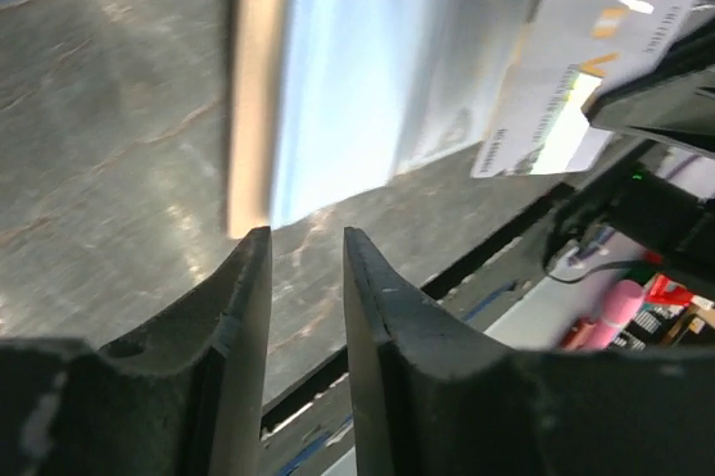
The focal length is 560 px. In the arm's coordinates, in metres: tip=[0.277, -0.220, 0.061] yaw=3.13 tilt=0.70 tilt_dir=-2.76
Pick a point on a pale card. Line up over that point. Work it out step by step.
Pale card: at (583, 72)
Where the gripper would land: (205, 147)
Gap right in the picture ≈ 0.128 m
Gap up in the picture ≈ 0.011 m
Picture right, in the arm's axes = (cos(yaw), sin(yaw)) = (cos(3.13), sin(3.13)) = (-1.000, 0.012)
Picture up, in the arm's axes = (-sin(yaw), cos(yaw)) = (-0.012, -1.000)
Move = gap right × picture right + gap up × picture up = 0.128 × (-1.000, 0.012) + 0.011 × (-0.012, -1.000) = (-0.128, -0.009) m
Target = tip + move = (0.277, -0.220) + (-0.128, -0.009) = (0.149, -0.229) m
Distance to move = √((-0.128)² + (-0.009)²) = 0.128 m
Lined up before the move (within 0.02 m)? 0.128 ≥ 0.02, so no
